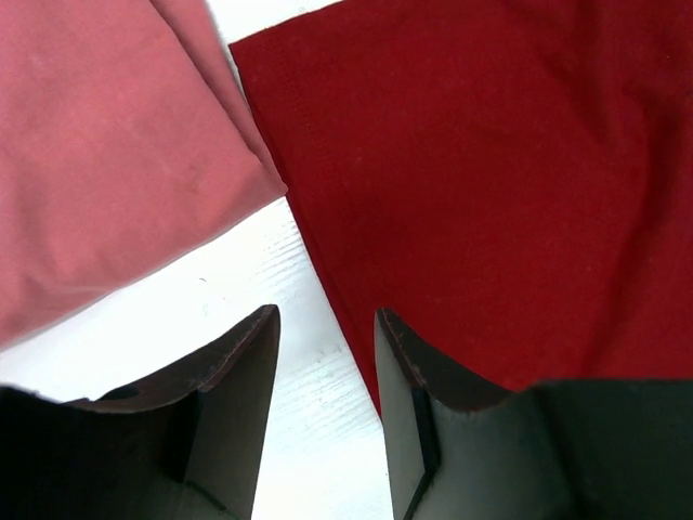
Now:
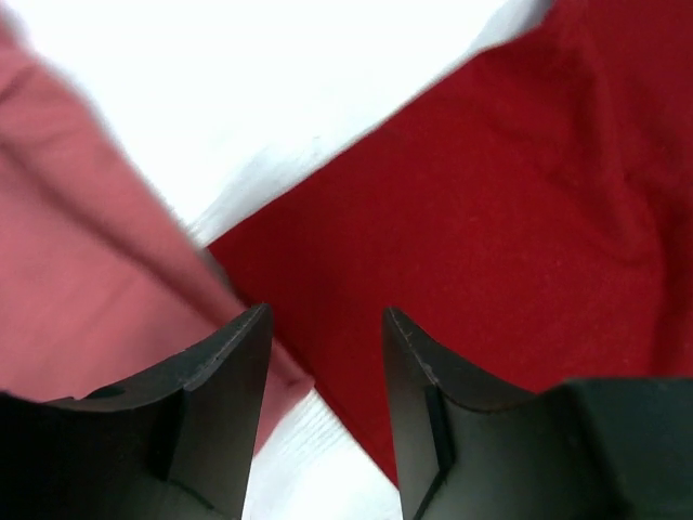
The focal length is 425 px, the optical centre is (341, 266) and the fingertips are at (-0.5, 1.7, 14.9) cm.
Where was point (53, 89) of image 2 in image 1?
out of view
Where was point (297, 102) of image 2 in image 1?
out of view
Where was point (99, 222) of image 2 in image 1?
out of view
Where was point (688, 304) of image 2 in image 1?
[663, 223]
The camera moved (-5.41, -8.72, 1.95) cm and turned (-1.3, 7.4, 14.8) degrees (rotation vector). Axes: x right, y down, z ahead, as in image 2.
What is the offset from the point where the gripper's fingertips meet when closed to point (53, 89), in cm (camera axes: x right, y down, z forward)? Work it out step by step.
Match in image 1: out of view, so can't triangulate
Depth by eye ≈ 15.7 cm
Right of the camera ≈ -10.8 cm
Down from the camera ≈ -6.7 cm
From the fingertips = (right, down, depth) − fingertips = (-10.8, -6.7, 15.7) − (-0.5, 1.7, 14.9) = (-10.3, -8.4, 0.8) cm
Is that point where the fingertips would close? no
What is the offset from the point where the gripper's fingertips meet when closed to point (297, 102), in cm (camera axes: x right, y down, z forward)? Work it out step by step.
Match in image 1: out of view, so can't triangulate
Depth by eye ≈ 17.9 cm
Right of the camera = (x − centre x) × depth / focal length = (297 − 341) × 17.9 / 425 = -1.9 cm
Down from the camera = (y − centre y) × depth / focal length = (102 − 266) × 17.9 / 425 = -6.9 cm
From the fingertips = (right, down, depth) − fingertips = (-1.9, -6.9, 17.9) − (-0.5, 1.7, 14.9) = (-1.4, -8.6, 3.0) cm
Is that point where the fingertips would close? no
